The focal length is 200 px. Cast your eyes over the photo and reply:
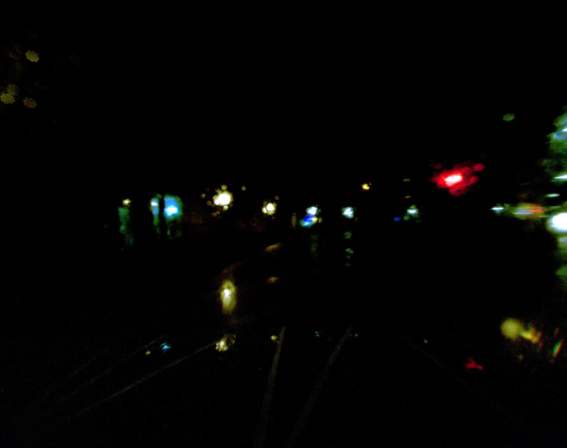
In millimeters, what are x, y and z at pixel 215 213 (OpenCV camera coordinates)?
(-6356, -1193, 18360)

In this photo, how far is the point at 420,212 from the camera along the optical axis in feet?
142

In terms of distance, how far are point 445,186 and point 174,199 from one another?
15051 mm

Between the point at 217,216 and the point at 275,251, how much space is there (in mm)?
8634

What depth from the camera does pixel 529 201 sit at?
154 feet

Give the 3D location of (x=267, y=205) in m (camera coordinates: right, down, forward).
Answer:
(-2.29, -2.80, 27.36)

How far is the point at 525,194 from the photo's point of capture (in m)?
46.5

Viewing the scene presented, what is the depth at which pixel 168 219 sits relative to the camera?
42.7ft

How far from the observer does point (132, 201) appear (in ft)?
34.2

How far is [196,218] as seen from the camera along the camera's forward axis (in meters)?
16.2

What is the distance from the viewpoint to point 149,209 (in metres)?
11.5

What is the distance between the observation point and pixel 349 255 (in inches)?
400

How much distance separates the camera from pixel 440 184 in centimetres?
565

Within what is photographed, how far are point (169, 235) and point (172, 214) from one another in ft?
4.84

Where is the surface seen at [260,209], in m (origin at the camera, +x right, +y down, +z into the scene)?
(-3.20, -2.18, 26.26)
